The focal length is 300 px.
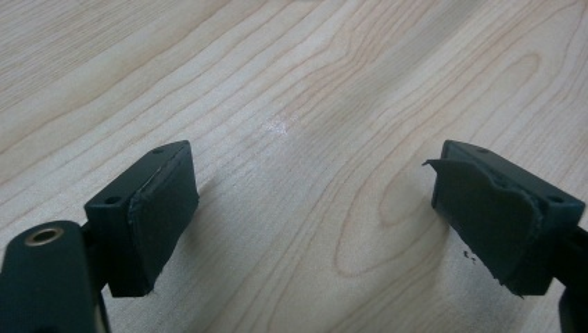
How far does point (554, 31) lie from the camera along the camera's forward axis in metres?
0.135

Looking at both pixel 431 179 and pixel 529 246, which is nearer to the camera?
pixel 529 246

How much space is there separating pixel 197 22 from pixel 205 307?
0.118 m

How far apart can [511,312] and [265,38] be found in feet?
0.438

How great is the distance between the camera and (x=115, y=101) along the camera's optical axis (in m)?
0.119

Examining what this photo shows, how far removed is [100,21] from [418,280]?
0.168 meters

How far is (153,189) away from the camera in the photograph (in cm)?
6.9

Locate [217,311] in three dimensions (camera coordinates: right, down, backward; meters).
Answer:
(-0.023, 0.043, -0.089)

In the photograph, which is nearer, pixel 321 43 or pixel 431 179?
pixel 431 179

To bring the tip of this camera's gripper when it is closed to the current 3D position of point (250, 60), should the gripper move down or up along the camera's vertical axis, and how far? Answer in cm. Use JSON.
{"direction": "up", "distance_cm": 4.7}

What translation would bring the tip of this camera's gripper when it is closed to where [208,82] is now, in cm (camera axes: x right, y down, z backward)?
(-4.5, -3.6, -1.1)

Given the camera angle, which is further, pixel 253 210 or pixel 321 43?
pixel 321 43

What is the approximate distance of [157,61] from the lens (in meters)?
0.127

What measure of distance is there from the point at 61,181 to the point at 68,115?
2.8cm

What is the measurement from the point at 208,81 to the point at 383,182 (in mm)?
79

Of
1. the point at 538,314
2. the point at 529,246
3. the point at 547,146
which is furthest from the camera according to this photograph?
the point at 547,146

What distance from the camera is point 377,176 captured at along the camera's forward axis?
0.106m

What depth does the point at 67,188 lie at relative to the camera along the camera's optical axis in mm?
105

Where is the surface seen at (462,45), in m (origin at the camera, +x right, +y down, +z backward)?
(0.074, -0.053, -0.131)

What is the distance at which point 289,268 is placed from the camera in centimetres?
9.4

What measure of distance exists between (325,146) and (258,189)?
2.9 cm

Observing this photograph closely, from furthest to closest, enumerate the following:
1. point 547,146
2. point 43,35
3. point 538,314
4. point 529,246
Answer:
point 43,35, point 547,146, point 538,314, point 529,246

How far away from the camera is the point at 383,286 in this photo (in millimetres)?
92

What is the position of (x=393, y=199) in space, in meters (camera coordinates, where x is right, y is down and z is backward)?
(0.034, 0.011, -0.103)

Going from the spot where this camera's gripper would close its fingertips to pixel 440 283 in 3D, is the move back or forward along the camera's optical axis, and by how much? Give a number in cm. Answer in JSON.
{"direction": "back", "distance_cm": 1.9}

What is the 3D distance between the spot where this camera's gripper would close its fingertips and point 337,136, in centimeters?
1.5

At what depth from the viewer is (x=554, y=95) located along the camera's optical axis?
4.75 inches
